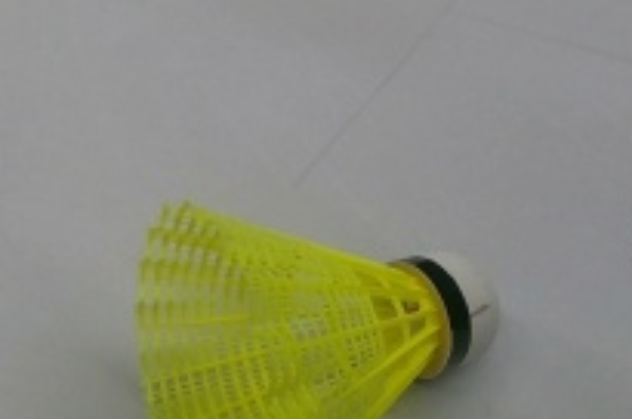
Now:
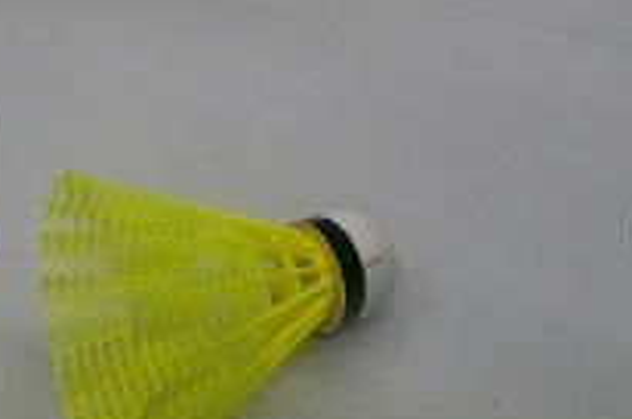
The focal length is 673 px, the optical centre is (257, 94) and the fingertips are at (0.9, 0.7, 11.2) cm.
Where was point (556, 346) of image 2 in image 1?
out of view
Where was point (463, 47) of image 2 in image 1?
[545, 78]
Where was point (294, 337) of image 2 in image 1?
[402, 385]
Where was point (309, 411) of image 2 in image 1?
out of view
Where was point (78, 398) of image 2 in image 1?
out of view
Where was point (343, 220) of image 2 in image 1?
[448, 263]
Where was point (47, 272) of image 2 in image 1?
[142, 297]
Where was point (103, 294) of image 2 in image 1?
[197, 322]
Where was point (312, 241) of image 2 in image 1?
[418, 284]
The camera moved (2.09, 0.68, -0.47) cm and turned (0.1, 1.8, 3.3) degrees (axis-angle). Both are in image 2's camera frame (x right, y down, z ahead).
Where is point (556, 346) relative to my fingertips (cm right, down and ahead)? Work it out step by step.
Match in image 1: out of view, so can't triangulate
Depth ≈ 16.4 cm
Right of the camera = (x - centre x) · depth / focal length = (556 - 257) · 16.4 / 673 = 7.3 cm
Down from the camera = (y - centre y) · depth / focal length = (346 - 94) · 16.4 / 673 = 6.1 cm
From the fingertips = (right, down, depth) - fingertips = (7.3, 6.1, 16.4) - (0.9, 0.7, 11.2) = (6.4, 5.4, 5.2) cm
Between the fingers? no
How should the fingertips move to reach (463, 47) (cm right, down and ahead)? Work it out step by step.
Match in image 1: (545, 78)
Lens distortion: small
Corrected for the turn = (545, 78) rotated by (-0.1, -1.8, -3.3) degrees = (519, 64)
Parallax in x = 519 - 463 = 56 px
Pixels from centre = 519 - 257 = 262 px
Depth = (focal length · move right - pixels from centre · move ahead) / parallax = (673 · 2.09 - 262 · (-0.47)) / 56 = (1406.57 - (-123.14)) / 56 = 1529.71 / 56 = 27.3 cm
Right of the camera = (x - centre x) · depth / focal length = (463 - 257) · 27.3 / 673 = 8.4 cm
Down from the camera = (y - centre y) · depth / focal length = (47 - 94) · 27.3 / 673 = -1.9 cm
From the fingertips = (right, down, depth) - fingertips = (8.4, -1.9, 27.3) - (0.9, 0.7, 11.2) = (7.5, -2.6, 16.1) cm
Between the fingers? no
